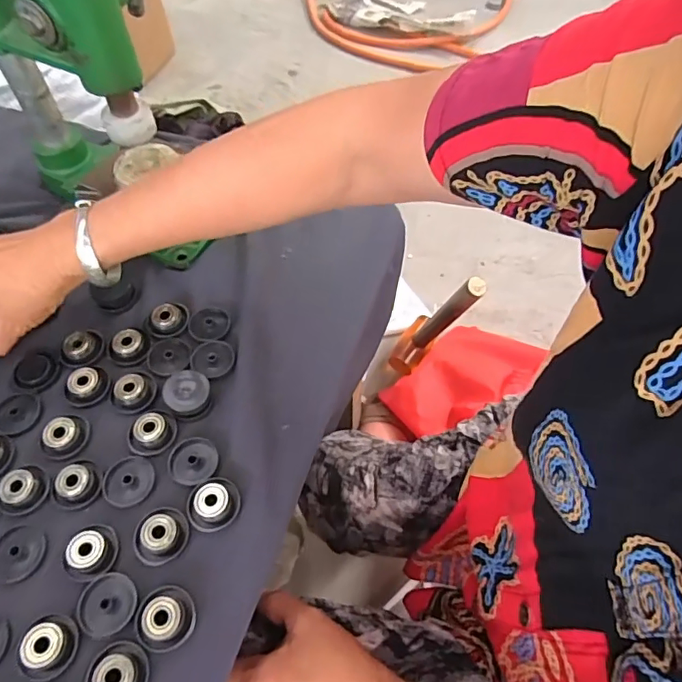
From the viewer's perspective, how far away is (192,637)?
0.304m

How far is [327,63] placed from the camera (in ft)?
4.965

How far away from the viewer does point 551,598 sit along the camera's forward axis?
1.054ft

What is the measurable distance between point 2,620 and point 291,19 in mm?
1747

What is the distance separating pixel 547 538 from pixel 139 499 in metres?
0.270

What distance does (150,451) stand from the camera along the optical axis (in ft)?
1.189

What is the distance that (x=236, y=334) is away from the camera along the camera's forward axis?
0.419m

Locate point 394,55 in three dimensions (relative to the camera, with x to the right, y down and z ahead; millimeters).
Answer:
(156, -833, 1506)

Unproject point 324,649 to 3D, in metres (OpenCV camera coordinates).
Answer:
(-0.010, 0.201, 0.338)

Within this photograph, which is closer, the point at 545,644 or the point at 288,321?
the point at 545,644

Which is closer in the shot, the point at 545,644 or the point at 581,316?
the point at 581,316

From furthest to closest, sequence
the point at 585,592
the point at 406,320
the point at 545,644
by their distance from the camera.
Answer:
the point at 406,320 > the point at 545,644 > the point at 585,592

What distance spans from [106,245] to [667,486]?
1.147ft

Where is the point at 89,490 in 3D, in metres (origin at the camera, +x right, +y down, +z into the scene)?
(-0.168, 0.100, 0.347)

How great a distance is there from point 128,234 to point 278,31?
1.500 metres

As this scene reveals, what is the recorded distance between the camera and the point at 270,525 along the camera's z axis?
34.7 centimetres

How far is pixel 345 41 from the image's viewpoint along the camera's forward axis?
1.571 meters

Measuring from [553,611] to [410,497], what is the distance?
152mm

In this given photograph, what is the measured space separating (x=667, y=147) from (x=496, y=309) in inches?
33.98

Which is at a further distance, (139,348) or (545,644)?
(139,348)

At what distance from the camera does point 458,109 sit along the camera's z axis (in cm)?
26.3

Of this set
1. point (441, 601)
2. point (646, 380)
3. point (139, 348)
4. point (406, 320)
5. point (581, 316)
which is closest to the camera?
point (646, 380)

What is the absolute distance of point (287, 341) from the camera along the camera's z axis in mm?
431
